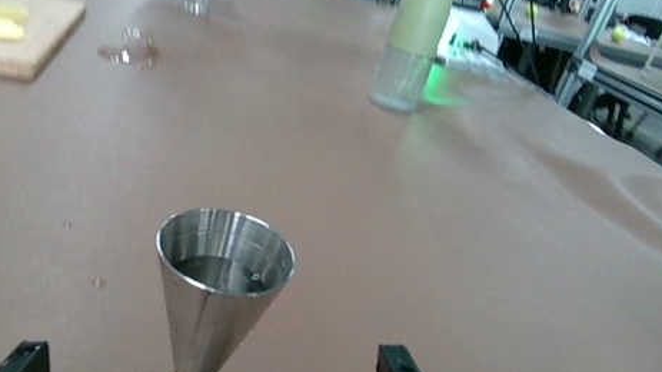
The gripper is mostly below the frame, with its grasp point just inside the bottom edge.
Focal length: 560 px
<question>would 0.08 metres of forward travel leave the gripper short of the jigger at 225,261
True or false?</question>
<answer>False</answer>
